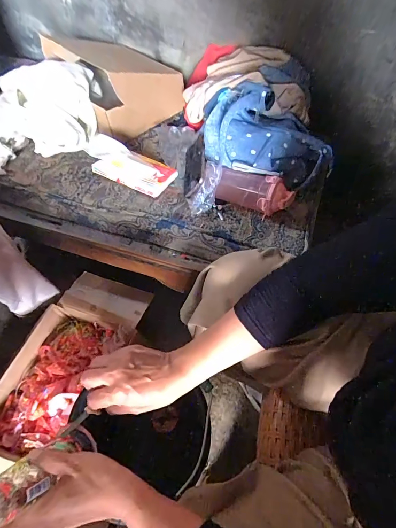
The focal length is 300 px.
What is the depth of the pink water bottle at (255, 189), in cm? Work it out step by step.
Edges: (220, 178), (292, 201)
Physical size ~ 17.6 cm
Size in pixels = sqrt((292 - 220)**2 + (201 - 178)**2) = 76 px
Depth = focal length * physical size / size in pixels = 300 * 17.6 / 76 = 69.5 cm
